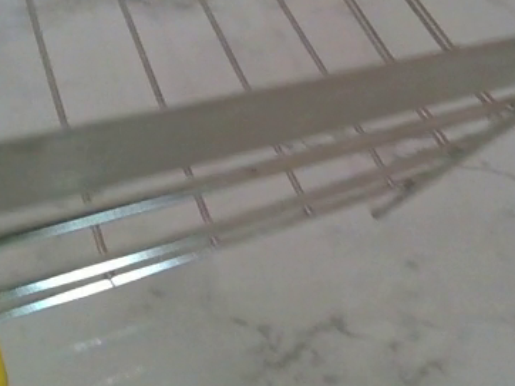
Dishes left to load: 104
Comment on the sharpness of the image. Soft and somewhat blurry
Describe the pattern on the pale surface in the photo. It is whitish with irregular grey, marble-like veins and blotches.
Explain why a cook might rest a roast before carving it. Resting lets the juices settle so that less liquid runs out when the meat is cut.
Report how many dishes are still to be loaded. There are 104 dishes left to load.
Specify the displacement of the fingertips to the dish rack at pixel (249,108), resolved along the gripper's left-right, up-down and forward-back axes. left: 0.005 meters, up: 0.044 meters and forward: 0.004 meters
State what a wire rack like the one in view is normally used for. It is normally used for holding or storing items, such as kitchenware, while letting air or water pass through.
